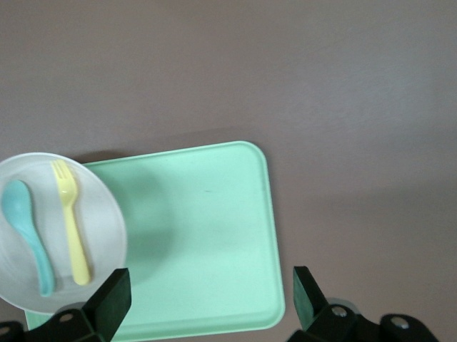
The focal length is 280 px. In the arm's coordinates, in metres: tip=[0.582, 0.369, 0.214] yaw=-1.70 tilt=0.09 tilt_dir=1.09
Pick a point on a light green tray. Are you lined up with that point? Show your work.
Light green tray: at (196, 204)
Spot straight below the gripper: (234, 202)
Gap right in the image ≈ -0.052 m
Gap up in the image ≈ -0.003 m
Image right, in the arm's axes = (cos(yaw), sin(yaw)) = (cos(-1.70), sin(-1.70)) = (-0.129, -0.992)
Image up, in the arm's axes = (-sin(yaw), cos(yaw)) = (0.992, -0.129)
Move = gap right · image right + gap up · image up = -0.052 · (-0.129, -0.992) + (-0.003) · (0.992, -0.129) = (0.004, 0.052) m
New position = tip + move = (0.582, 0.369) + (0.004, 0.052) = (0.586, 0.421) m
Length of the move = √(0.004² + 0.052²) = 0.052 m
Lined up (within 0.02 m)? 0.052 ≥ 0.02, so no
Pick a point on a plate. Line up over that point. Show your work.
Plate: at (97, 211)
Spot straight below the gripper: (234, 202)
Gap right in the image ≈ -0.193 m
Gap up in the image ≈ -0.013 m
Image right, in the arm's axes = (cos(yaw), sin(yaw)) = (cos(-1.70), sin(-1.70)) = (-0.129, -0.992)
Image up, in the arm's axes = (-sin(yaw), cos(yaw)) = (0.992, -0.129)
Move = gap right · image right + gap up · image up = -0.193 · (-0.129, -0.992) + (-0.013) · (0.992, -0.129) = (0.012, 0.193) m
New position = tip + move = (0.582, 0.369) + (0.012, 0.193) = (0.594, 0.562) m
Length of the move = √(0.012² + 0.193²) = 0.193 m
Lined up to begin with (within 0.02 m)? 0.193 ≥ 0.02, so no
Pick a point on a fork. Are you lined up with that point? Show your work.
Fork: at (67, 185)
Spot straight below the gripper: (234, 202)
Gap right in the image ≈ -0.223 m
Gap up in the image ≈ 0.027 m
Image right, in the arm's axes = (cos(yaw), sin(yaw)) = (cos(-1.70), sin(-1.70)) = (-0.129, -0.992)
Image up, in the arm's axes = (-sin(yaw), cos(yaw)) = (0.992, -0.129)
Move = gap right · image right + gap up · image up = -0.223 · (-0.129, -0.992) + 0.027 · (0.992, -0.129) = (0.056, 0.218) m
New position = tip + move = (0.582, 0.369) + (0.056, 0.218) = (0.638, 0.587) m
Length of the move = √(0.056² + 0.218²) = 0.225 m
Lined up (within 0.02 m)? 0.225 ≥ 0.02, so no
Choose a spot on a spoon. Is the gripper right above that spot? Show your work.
Spoon: at (16, 199)
Spot straight below the gripper: (234, 202)
Gap right in the image ≈ -0.295 m
Gap up in the image ≈ 0.008 m
Image right, in the arm's axes = (cos(yaw), sin(yaw)) = (cos(-1.70), sin(-1.70)) = (-0.129, -0.992)
Image up, in the arm's axes = (-sin(yaw), cos(yaw)) = (0.992, -0.129)
Move = gap right · image right + gap up · image up = -0.295 · (-0.129, -0.992) + 0.008 · (0.992, -0.129) = (0.046, 0.292) m
New position = tip + move = (0.582, 0.369) + (0.046, 0.292) = (0.628, 0.661) m
Length of the move = √(0.046² + 0.292²) = 0.296 m
Lined up (within 0.02 m)? 0.296 ≥ 0.02, so no
